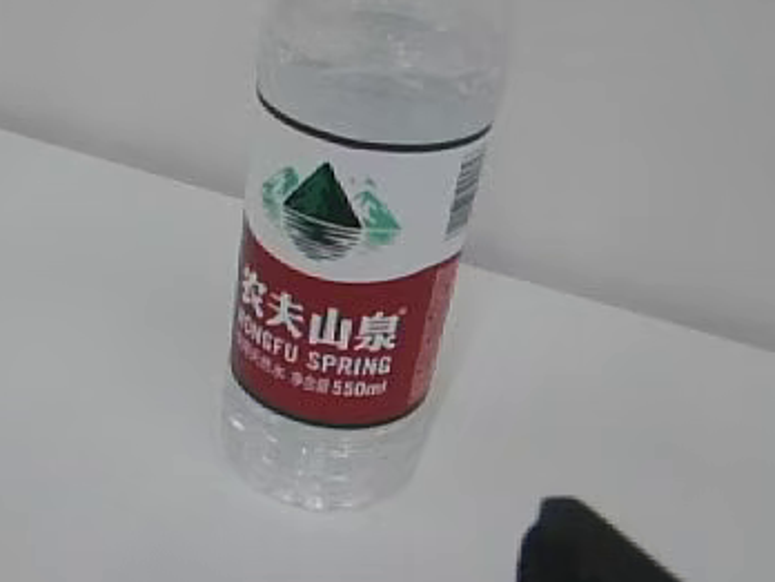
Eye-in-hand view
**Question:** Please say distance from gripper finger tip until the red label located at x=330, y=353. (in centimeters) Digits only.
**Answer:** 18.1

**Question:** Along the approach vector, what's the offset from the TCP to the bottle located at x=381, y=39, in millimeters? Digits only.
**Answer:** 167

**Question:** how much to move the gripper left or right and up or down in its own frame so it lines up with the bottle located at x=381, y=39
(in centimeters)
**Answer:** right: 3.8, then up: 2.4

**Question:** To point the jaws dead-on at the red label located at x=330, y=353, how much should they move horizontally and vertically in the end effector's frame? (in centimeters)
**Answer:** right: 2.8, then down: 6.1

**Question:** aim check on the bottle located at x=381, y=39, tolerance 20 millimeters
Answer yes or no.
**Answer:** no

